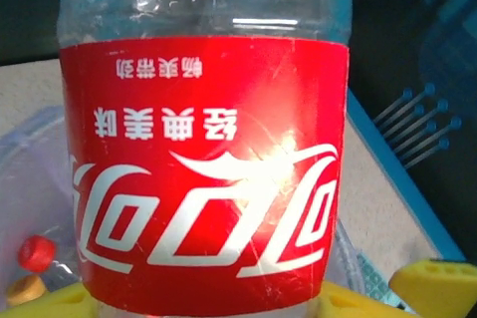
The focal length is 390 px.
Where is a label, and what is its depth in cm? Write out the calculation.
Position in the image: (206, 140)
Opposite edges: (204, 37), (204, 316)
Span in the image = 316 - 37 = 279 px
True span ~ 4.7 cm
Depth = focal length * true span / span in the image = 390 * 4.7 / 279 = 6.6 cm
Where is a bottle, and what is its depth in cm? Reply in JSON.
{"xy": [204, 30], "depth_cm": 6.3}
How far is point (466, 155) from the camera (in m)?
0.66
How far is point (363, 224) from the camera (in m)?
0.65
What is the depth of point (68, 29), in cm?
7.1
